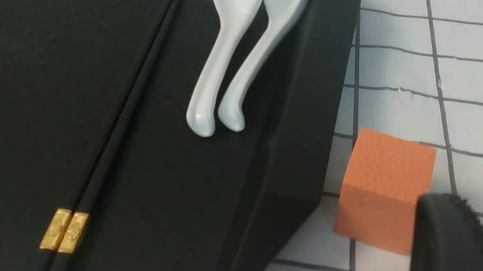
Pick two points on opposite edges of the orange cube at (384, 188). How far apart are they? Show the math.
Actual size ≈ 4.9 cm
Edges: (367, 244), (400, 138)
Size in pixels = sqrt((400 - 367)^2 + (244 - 138)^2) = 111 px
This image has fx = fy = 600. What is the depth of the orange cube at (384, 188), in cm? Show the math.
Depth = focal length * actual size / size in pixels = 600 * 4.9 / 111 = 26.5 cm
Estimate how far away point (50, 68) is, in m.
0.35
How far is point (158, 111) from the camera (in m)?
0.33
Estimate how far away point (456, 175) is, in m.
0.30
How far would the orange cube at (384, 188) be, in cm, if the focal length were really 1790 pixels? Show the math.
Depth = focal length * actual size / size in pixels = 1790 * 4.9 / 111 = 79.0 cm
